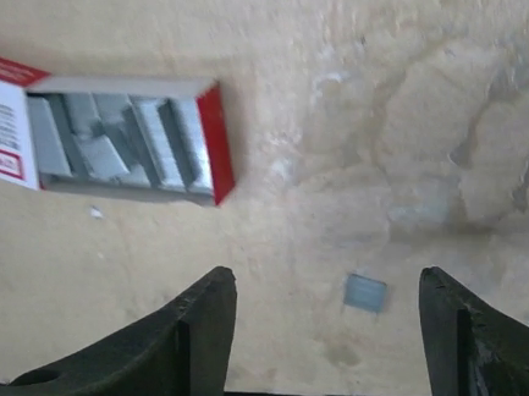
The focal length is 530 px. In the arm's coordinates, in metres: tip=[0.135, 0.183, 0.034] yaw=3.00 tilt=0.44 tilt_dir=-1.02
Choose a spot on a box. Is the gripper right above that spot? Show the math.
Box: pixel (108, 136)
Where the gripper would land: (351, 227)
Offset right in the image ≈ -0.073 m
Offset up in the image ≈ 0.029 m
Image right, in the arm's axes = (cos(yaw), sin(yaw)) = (cos(3.00), sin(3.00)) = (-0.990, 0.141)
Image up, in the arm's axes = (-sin(yaw), cos(yaw)) = (-0.141, -0.990)
Move = offset right × image right + offset up × image up = -0.073 × (-0.990, 0.141) + 0.029 × (-0.141, -0.990) = (0.068, -0.039) m
Target = tip + move = (0.135, 0.183) + (0.068, -0.039) = (0.203, 0.144) m
Length of the move = √(0.068² + (-0.039)²) = 0.078 m
Lined up (within 0.02 m)? 0.078 ≥ 0.02, so no
